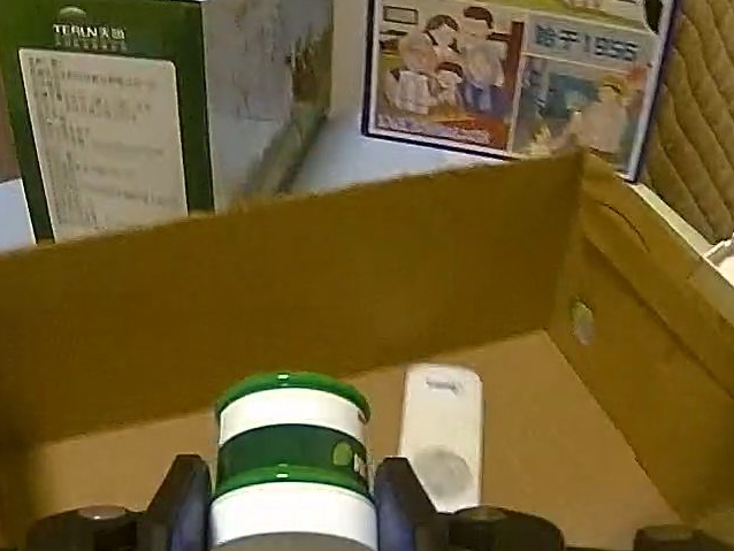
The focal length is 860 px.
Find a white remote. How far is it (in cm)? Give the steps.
Location: (443, 399)
Endpoints: (400, 437), (481, 439)
Span in pixels = √((481 − 400)² + (439 − 437)²) = 81 px
True span ≈ 4.2 cm
Distance from the camera = focal length × true span / span in pixels = 860 × 4.2 / 81 = 44.6 cm
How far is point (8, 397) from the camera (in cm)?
40.3
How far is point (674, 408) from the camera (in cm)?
39.1
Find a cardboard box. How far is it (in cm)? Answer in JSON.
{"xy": [161, 41], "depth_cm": 41.0}
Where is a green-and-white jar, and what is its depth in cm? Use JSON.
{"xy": [290, 513], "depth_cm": 13.3}
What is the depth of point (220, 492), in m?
0.14
